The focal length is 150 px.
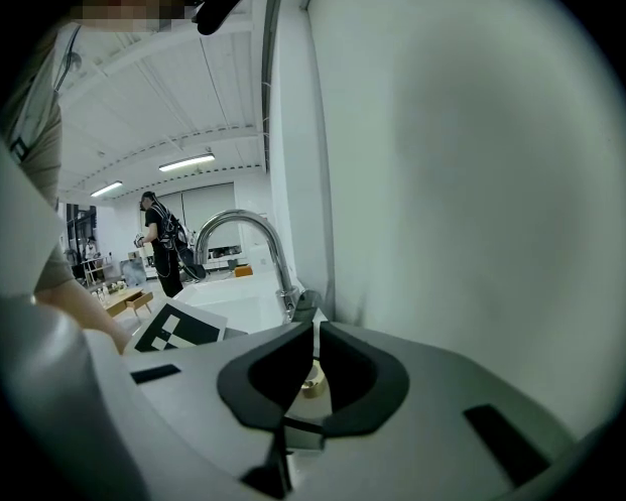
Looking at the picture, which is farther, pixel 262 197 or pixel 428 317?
pixel 262 197

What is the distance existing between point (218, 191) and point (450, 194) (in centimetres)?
538.8

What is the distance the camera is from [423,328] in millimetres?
210

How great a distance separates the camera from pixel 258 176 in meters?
4.256

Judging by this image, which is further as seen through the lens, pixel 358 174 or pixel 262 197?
pixel 262 197

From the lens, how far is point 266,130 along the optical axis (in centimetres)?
219.4

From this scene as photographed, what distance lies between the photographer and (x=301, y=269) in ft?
1.802

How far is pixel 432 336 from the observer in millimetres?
191

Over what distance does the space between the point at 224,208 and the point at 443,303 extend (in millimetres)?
5243

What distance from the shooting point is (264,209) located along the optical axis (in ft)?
14.590

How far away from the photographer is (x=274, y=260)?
260mm

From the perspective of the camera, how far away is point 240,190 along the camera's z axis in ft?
13.852

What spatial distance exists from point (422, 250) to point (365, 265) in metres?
0.174

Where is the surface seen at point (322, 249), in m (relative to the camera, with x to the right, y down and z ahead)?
(0.033, -0.004, 0.555)

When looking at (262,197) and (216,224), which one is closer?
(216,224)

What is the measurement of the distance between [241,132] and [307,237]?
2.943m

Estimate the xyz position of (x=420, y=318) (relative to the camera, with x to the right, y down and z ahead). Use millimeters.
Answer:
(185, 117, 217)
